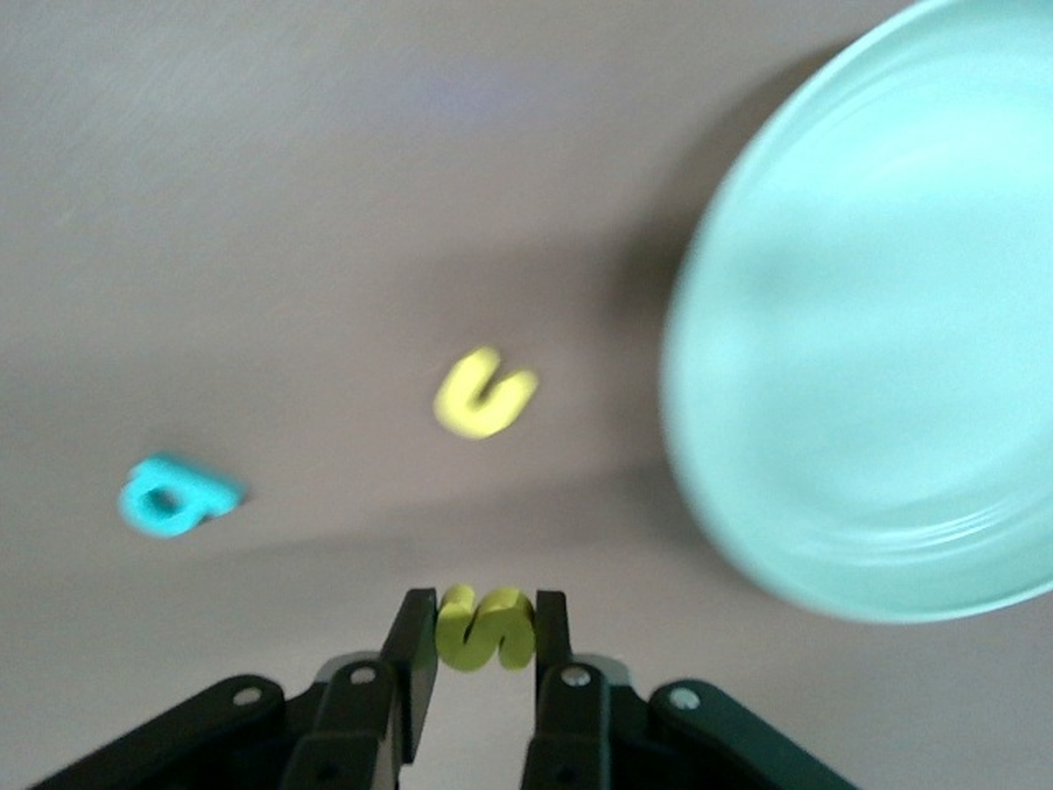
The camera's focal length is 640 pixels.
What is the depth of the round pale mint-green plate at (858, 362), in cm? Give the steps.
Real span ~ 17.8 cm
Opposite edges: (857, 43), (857, 618)
Span in the image = 618 - 43 = 575 px
Distance from the camera = focal length * real span / span in the image = 640 * 17.8 / 575 = 19.8 cm
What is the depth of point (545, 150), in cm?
18.5
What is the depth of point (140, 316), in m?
0.193
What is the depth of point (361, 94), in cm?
17.7
